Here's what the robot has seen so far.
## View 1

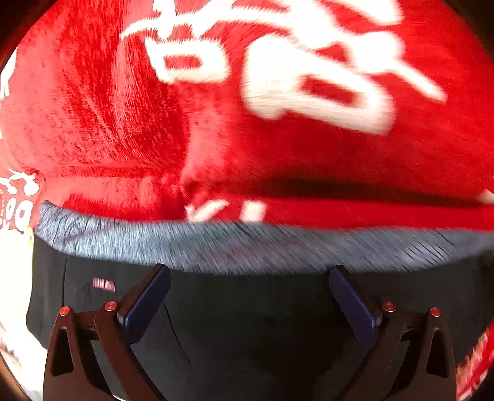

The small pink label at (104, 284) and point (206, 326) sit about 10 cm from each other.
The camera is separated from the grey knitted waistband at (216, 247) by 13 cm.
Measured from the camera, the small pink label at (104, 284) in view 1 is 13 cm away.
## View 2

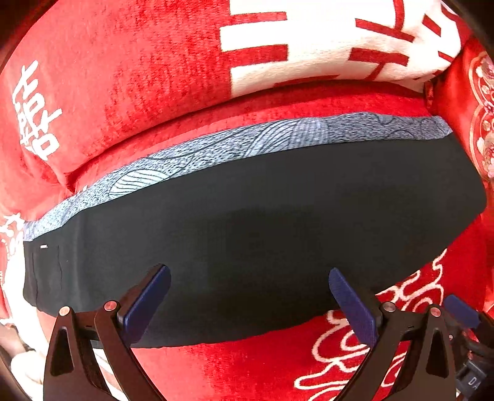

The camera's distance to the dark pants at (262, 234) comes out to 15 cm.
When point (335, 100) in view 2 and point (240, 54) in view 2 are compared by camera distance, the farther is point (335, 100) in view 2.
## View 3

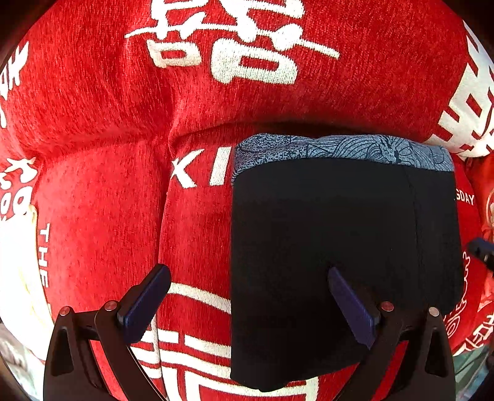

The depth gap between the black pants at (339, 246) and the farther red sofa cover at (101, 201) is 8 cm.
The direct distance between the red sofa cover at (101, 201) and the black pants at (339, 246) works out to 27 cm.
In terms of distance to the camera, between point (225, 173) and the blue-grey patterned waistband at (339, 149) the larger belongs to point (225, 173).
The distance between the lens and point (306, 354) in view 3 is 9 cm.
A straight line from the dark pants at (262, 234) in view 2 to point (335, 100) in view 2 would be 20 cm long.
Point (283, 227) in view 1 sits 13 cm from the camera.
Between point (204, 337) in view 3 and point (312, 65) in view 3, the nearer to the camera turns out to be point (312, 65) in view 3.
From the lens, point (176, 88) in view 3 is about 17 cm away.
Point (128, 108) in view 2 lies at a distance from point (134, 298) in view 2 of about 21 cm.
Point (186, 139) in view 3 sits 23 cm from the camera.
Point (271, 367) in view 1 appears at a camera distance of 10 cm.
